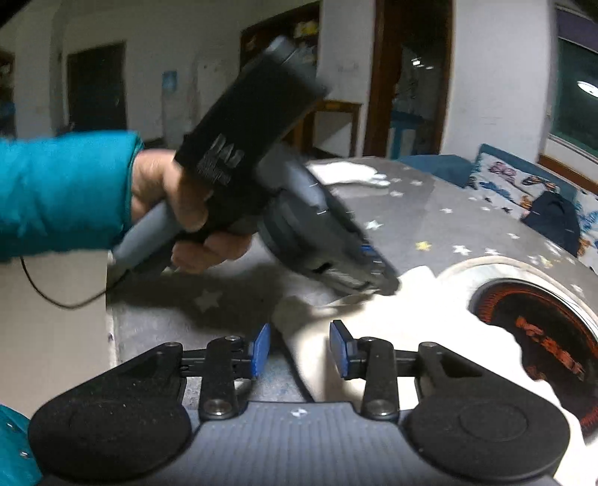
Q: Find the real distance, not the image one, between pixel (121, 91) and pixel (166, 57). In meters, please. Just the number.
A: 0.91
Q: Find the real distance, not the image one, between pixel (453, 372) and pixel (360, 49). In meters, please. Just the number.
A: 2.94
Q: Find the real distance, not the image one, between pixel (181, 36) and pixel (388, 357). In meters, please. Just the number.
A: 5.10
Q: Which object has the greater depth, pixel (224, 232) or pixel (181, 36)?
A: pixel (181, 36)
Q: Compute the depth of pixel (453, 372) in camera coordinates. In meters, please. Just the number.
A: 0.07
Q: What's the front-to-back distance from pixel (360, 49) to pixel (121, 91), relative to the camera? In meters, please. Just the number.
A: 1.01
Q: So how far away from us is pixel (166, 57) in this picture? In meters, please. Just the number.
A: 3.19
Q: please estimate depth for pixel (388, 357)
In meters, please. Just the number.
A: 0.08
